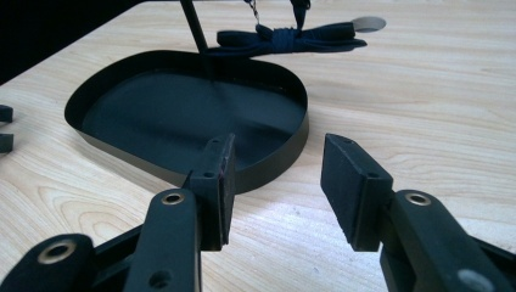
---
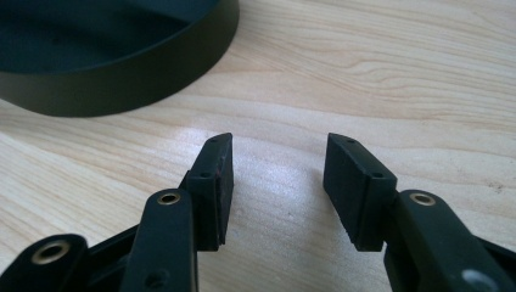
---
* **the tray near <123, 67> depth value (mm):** 105
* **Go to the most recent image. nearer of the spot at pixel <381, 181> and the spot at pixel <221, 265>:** spot at pixel <381, 181>
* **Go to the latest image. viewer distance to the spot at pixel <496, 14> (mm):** 167
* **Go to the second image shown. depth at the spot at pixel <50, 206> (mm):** 106
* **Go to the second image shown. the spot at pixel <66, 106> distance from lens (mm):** 118
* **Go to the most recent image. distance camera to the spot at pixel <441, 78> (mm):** 140
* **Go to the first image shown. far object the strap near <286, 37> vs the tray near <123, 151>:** tray
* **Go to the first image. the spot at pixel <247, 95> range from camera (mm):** 295
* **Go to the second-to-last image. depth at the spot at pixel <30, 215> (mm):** 242
